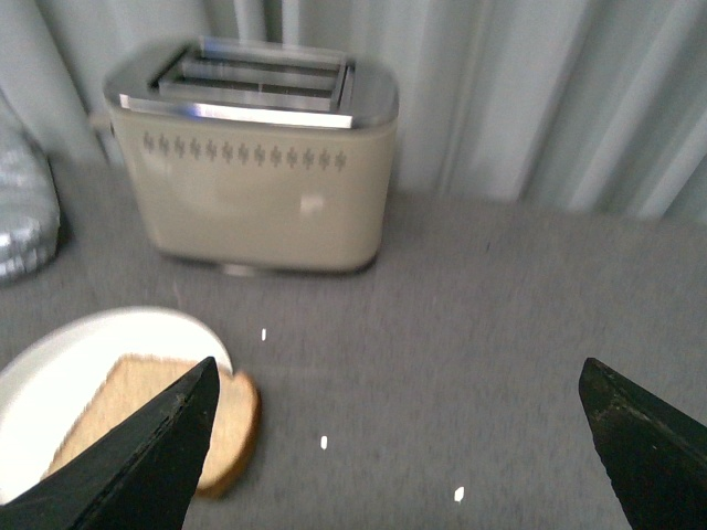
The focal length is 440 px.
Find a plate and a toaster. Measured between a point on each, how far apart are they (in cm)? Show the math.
Plate: at (52, 380), depth ~ 35.9 cm
Toaster: at (259, 146), depth ~ 35.4 cm
Offset in the image plane ~ 25.7 cm
Depth offset = 35.9 - 35.4 = 0.5 cm
Distance = sqrt(offset in the image plane**2 + depth offset**2) = sqrt(25.7**2 + 0.5**2) = 25.7 cm
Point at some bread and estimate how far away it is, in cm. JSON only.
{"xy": [136, 380], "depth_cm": 34.7}
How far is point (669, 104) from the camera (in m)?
0.521
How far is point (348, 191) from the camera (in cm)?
38.5
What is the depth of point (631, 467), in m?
0.083
